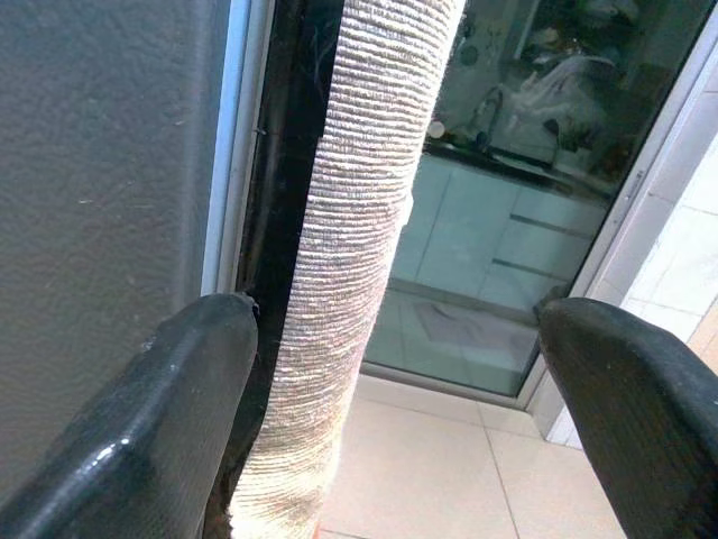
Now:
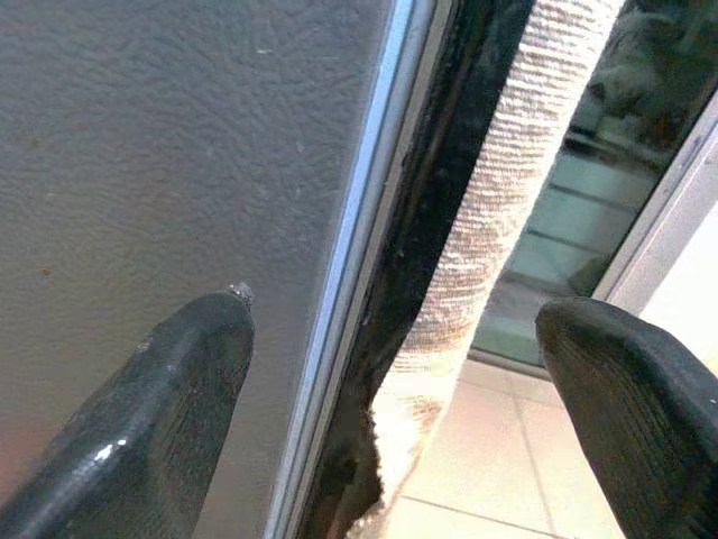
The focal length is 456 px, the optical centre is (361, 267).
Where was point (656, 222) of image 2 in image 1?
[611, 251]
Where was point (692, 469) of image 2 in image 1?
on the gripper
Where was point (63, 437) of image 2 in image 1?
on the gripper
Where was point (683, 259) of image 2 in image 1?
[638, 286]
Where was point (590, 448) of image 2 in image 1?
on the gripper
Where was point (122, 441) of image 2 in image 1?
on the gripper
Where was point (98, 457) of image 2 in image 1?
on the gripper
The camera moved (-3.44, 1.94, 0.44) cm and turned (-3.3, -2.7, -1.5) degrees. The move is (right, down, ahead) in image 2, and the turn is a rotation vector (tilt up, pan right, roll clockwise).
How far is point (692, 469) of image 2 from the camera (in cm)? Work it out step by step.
In image 1: it moves with the camera, so can't triangulate
Estimated depth: about 5.8 cm
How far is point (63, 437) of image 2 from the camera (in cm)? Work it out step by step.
In image 1: it moves with the camera, so can't triangulate
Estimated depth: about 5.7 cm
